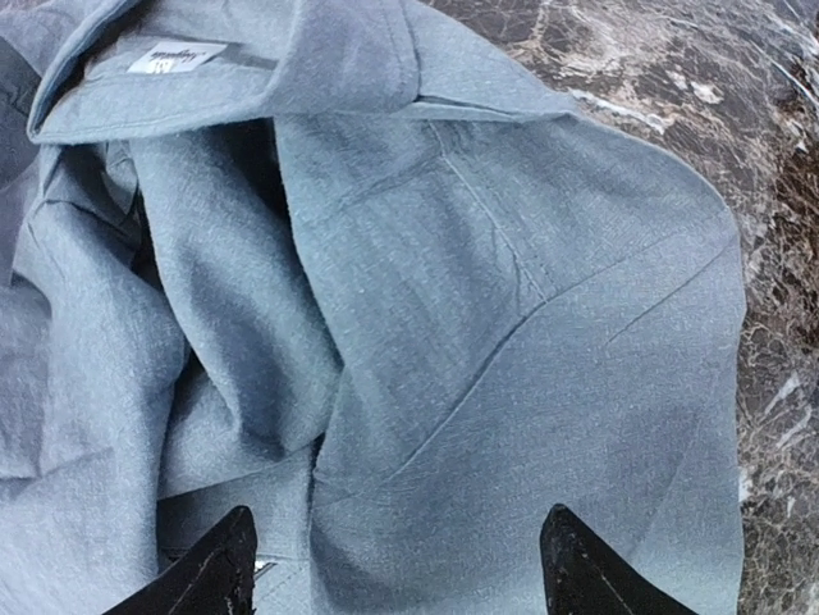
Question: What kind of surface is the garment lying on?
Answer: a dark brown marble-look surface

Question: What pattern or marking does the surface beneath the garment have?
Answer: marble-like veins

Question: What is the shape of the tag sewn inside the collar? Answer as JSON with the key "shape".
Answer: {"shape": "rectangular"}

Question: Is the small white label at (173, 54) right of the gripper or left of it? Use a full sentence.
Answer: With respect to the fingers, the small white label at (173, 54) is located on the left.

